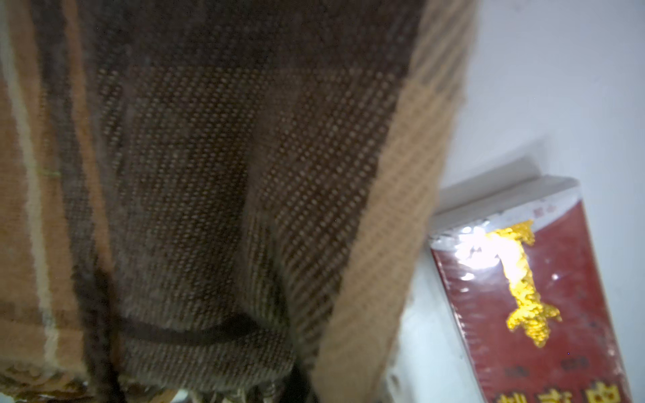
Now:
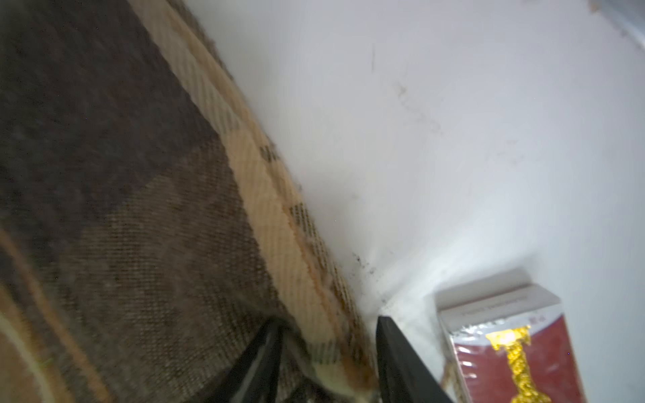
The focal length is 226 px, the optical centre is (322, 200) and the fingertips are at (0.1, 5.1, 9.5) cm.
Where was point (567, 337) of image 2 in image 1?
[586, 231]
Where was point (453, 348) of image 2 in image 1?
[435, 258]
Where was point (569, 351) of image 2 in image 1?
[587, 249]
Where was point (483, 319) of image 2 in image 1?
[473, 218]
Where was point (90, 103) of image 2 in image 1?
out of view
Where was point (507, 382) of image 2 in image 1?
[503, 294]
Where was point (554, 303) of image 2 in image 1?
[568, 187]
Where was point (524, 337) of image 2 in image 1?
[526, 235]
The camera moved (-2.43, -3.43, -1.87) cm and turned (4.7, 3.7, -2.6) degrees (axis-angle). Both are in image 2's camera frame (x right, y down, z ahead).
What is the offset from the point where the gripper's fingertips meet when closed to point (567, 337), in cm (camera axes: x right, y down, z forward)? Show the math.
In image 1: (586, 231)
Lens distortion: small, but non-square pixels can throw off triangulation
Depth ≈ 9.4 cm
Right of the camera ≈ 10.2 cm
Down from the camera ≈ 5.3 cm
From the fingertips = (right, down, depth) - fingertips = (10.2, 5.3, 9.4) - (0.1, 5.1, 9.5) = (10.1, 0.2, -0.1) cm
Between the fingers? no
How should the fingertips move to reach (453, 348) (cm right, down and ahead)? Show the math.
In image 1: (435, 258)
Lens distortion: small, but non-square pixels can throw off triangulation
Depth ≈ 10.1 cm
Right of the camera ≈ 5.9 cm
Down from the camera ≈ 6.2 cm
From the fingertips = (right, down, depth) - fingertips = (5.9, 6.2, 10.1) - (0.1, 5.1, 9.5) = (5.8, 1.1, 0.6) cm
Between the fingers? no
